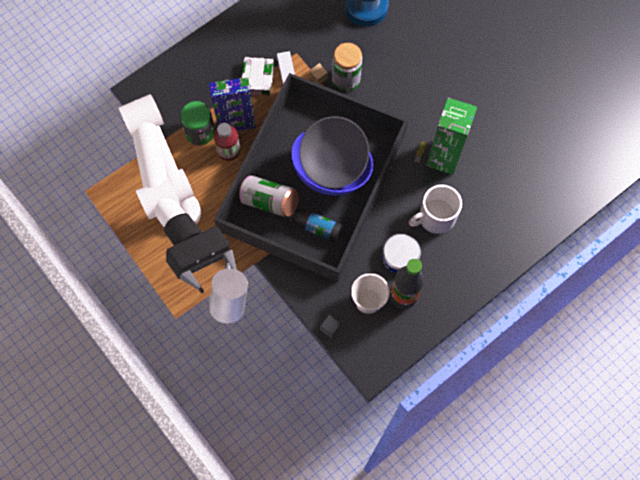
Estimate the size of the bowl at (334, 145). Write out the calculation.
Actual size ~ 15.7 cm
Edge pixels: (334, 117), (334, 187)
Size in the image = 187 - 117 = 70 px
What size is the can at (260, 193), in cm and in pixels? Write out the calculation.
Actual size ~ 13.3 cm
Edge pixels: (240, 187), (296, 204)
Size in the image = sqrt((296 - 240)**2 + (204 - 187)**2) = 59 px
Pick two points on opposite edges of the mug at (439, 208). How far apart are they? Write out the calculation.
Actual size ~ 10.5 cm
Edge pixels: (427, 229), (452, 189)
Size in the image = sqrt((452 - 427)**2 + (229 - 189)**2) = 47 px
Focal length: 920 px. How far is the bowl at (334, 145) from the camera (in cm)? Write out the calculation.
Depth = focal length * actual size / size in the image = 920 * 15.7 / 70 = 206.3 cm
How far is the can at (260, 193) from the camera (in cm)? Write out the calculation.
Depth = focal length * actual size / size in the image = 920 * 13.3 / 59 = 207.4 cm
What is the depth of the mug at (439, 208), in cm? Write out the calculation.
Depth = focal length * actual size / size in the image = 920 * 10.5 / 47 = 205.5 cm
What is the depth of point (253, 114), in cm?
211.5
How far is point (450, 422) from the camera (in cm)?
289.4
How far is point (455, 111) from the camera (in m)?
1.963
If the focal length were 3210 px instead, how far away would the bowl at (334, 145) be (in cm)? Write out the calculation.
Depth = focal length * actual size / size in the image = 3210 * 15.7 / 70 = 720.0 cm
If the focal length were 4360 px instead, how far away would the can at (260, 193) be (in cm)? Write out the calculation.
Depth = focal length * actual size / size in the image = 4360 * 13.3 / 59 = 982.8 cm
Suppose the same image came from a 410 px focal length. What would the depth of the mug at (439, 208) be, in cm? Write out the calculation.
Depth = focal length * actual size / size in the image = 410 * 10.5 / 47 = 91.6 cm
